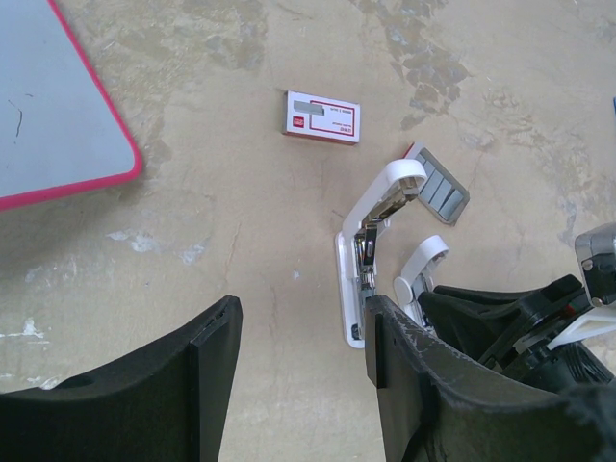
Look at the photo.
(1) Please give distance of the surface at [187, 147] from the flat red-and-white little box near [321, 117]. [mm]
Solution: 117 mm
(2) Less than 800 mm from the camera: is that where the flat red-and-white little box near [321, 117] is? True or false?
Solution: true
(3) Which one is more in the foreground, the surface at [218, 99] or the surface at [469, 323]?
Solution: the surface at [469, 323]
(4) Please verify whether the lens is less than 900 mm from the surface at [547, 52]. True or false?
Solution: true
(5) Distance of the surface at [469, 323] relative to the surface at [230, 304] in mm?
Solution: 217 mm
